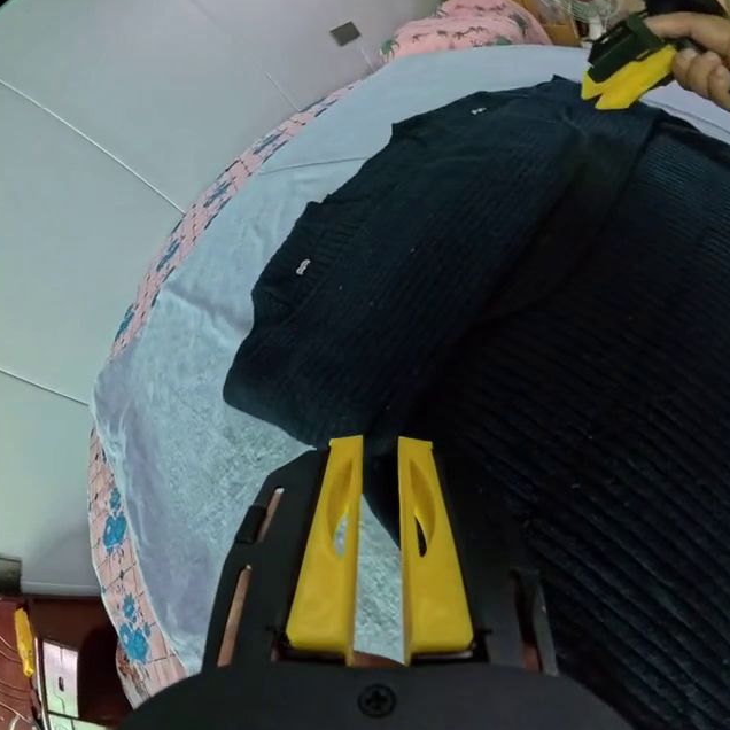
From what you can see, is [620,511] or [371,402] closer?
[620,511]

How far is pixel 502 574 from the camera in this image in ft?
0.201

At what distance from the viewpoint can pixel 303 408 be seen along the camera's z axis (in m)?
0.225

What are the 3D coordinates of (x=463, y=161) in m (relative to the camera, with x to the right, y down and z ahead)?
(0.091, -0.205, 0.286)

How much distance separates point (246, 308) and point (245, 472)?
195 mm

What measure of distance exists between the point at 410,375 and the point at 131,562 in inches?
16.45

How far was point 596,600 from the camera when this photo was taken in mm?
104

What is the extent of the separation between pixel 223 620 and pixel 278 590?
0.015m

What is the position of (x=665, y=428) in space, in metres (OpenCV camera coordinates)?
(0.162, 0.023, 0.127)

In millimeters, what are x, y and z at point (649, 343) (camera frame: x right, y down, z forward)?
(168, -24, 152)

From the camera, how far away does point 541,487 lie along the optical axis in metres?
0.146

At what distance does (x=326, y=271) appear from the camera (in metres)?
0.311

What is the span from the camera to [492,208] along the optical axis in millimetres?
239

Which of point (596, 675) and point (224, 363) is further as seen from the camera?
point (224, 363)

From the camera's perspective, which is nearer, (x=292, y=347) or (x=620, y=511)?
(x=620, y=511)

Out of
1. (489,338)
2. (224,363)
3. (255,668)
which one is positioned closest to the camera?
(255,668)

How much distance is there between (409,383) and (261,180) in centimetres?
56.6

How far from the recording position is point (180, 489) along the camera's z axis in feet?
0.957

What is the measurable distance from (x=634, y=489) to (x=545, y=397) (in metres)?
0.071

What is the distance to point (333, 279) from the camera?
0.289m

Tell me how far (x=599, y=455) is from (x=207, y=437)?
0.330m

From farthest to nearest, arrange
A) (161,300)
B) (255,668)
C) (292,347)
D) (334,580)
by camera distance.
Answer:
(161,300) → (292,347) → (334,580) → (255,668)

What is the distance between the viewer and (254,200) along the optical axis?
530 mm
